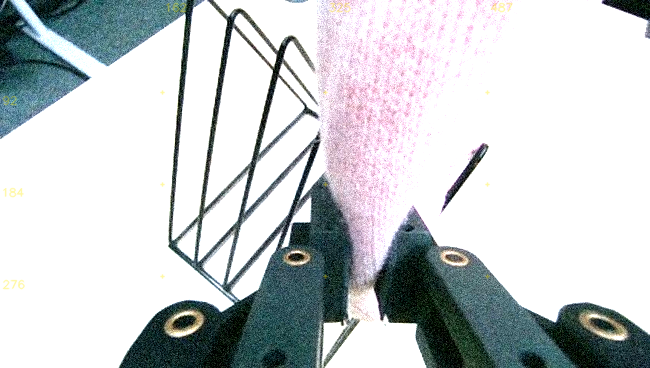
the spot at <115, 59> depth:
133.5 centimetres.
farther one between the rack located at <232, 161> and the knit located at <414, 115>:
The rack.
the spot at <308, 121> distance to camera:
35.2 centimetres.
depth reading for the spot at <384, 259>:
8.5 centimetres.
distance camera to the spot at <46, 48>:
137.0 centimetres.
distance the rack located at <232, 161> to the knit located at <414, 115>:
28.6 centimetres.
